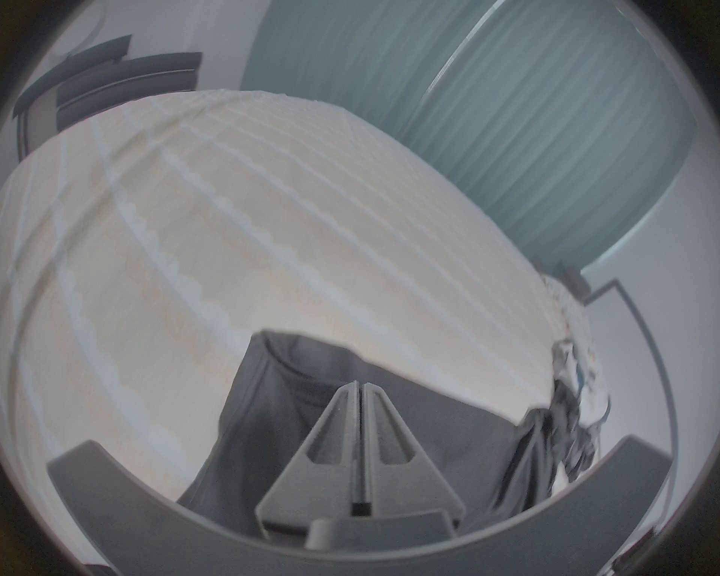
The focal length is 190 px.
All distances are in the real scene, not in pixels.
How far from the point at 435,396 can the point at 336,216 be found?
0.216 meters

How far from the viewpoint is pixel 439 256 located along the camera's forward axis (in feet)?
0.983

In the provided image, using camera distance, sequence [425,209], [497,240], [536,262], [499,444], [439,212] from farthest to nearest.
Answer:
[536,262] > [497,240] > [439,212] > [425,209] > [499,444]

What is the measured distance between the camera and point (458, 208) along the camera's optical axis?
0.594 metres

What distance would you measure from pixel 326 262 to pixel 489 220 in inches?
41.43

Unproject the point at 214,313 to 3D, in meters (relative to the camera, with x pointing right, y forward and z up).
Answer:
(-0.094, 0.108, -0.017)

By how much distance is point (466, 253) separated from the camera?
378 millimetres

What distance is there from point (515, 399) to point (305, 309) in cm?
30.8

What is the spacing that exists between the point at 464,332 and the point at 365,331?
0.144 metres

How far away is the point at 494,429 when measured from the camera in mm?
156

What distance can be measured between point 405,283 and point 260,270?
15.0 cm

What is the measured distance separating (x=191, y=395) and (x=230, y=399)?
0.074ft

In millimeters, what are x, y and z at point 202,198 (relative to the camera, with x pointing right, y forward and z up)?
(-150, 145, 85)

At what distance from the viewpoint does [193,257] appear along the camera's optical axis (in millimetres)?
117

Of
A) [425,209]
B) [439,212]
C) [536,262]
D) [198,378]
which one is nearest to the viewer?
[198,378]

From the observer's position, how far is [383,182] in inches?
14.35

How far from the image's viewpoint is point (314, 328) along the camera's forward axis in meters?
0.139

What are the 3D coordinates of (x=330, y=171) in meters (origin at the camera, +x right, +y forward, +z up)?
(-0.046, 0.284, 0.187)

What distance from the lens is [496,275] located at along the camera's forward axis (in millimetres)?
420

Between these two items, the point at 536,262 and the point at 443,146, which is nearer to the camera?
the point at 443,146

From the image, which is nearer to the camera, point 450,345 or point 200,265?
point 200,265

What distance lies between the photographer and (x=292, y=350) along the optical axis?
0.383ft

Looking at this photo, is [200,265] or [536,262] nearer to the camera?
[200,265]
